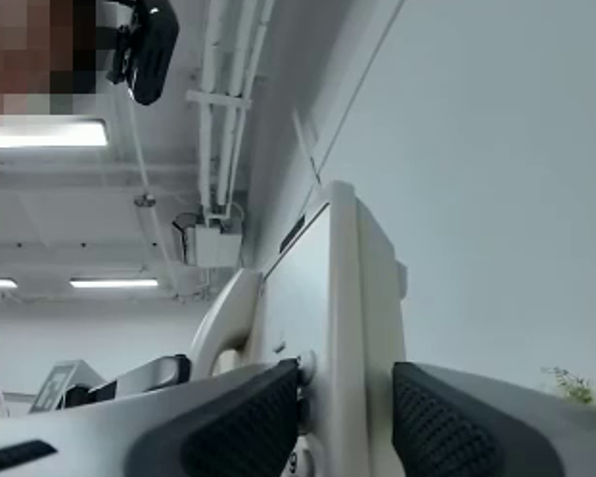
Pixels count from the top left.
Operator: What's the depth to the spot at pixel (284, 416)? Measure in cm.
Robot: Its depth is about 10 cm.
Operator: What's the depth to the spot at pixel (407, 387)? Measure in cm.
Robot: Its depth is about 9 cm.
Operator: What's the depth to the spot at pixel (154, 121)? Measure in cm.
Robot: Its depth is about 262 cm.
Operator: What's the depth to the spot at pixel (108, 232)? Measure in cm.
Robot: Its depth is about 396 cm.
